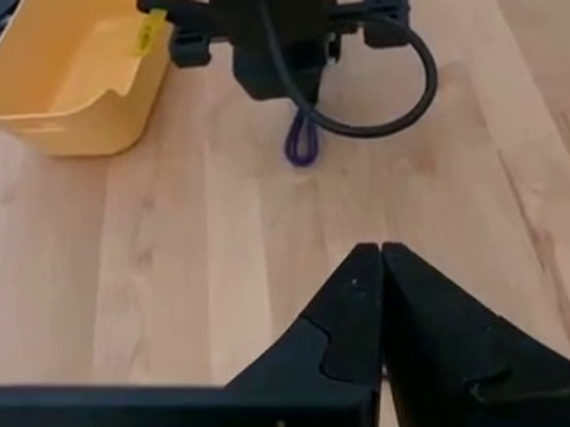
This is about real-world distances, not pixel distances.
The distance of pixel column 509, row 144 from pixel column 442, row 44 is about 118mm.
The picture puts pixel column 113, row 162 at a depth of 525mm.
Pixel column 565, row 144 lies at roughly 396mm from the camera.
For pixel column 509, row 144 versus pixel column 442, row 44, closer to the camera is pixel column 509, row 144.
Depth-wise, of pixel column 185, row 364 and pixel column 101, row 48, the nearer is pixel column 185, row 364.
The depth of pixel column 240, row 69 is 357mm.
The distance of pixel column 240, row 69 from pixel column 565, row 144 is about 238mm.
